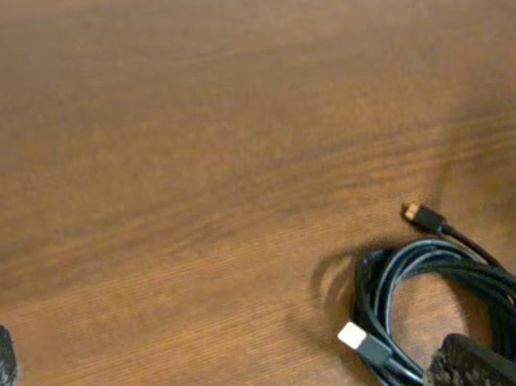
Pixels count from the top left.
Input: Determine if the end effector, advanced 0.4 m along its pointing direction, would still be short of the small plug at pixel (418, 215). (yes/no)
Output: No
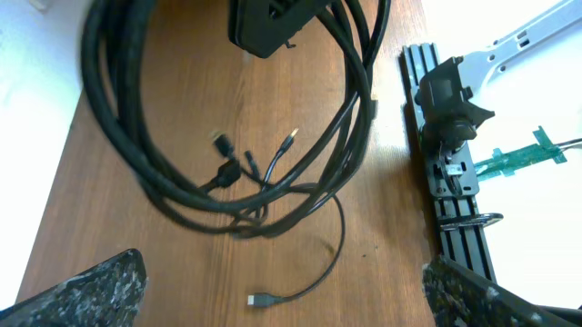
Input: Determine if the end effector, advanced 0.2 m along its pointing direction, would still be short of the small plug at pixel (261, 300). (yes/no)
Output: Yes
